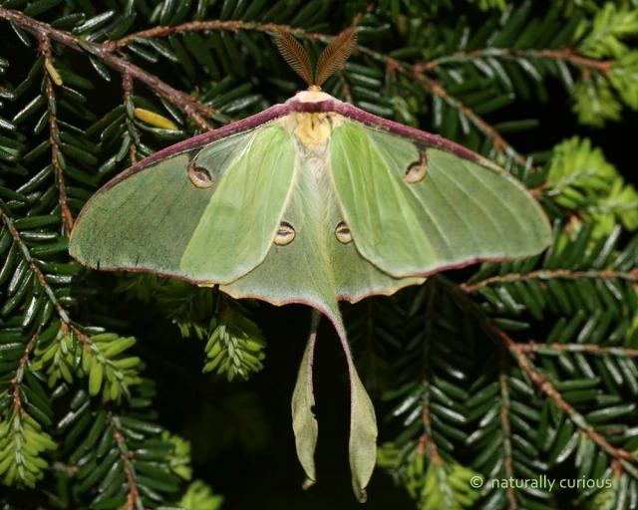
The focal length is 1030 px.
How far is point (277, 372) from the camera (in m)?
0.283
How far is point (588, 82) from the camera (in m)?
0.260
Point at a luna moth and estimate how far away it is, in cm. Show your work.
Position in the image: (309, 220)
Edges: (82, 216), (544, 220)
Size in the image = √((544 - 82)² + (220 - 216)²) = 462 px
True size ≈ 9.3 cm
Distance = focal length × true size / size in the image = 1030 × 9.3 / 462 = 20.7 cm
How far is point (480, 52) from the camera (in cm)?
25.3
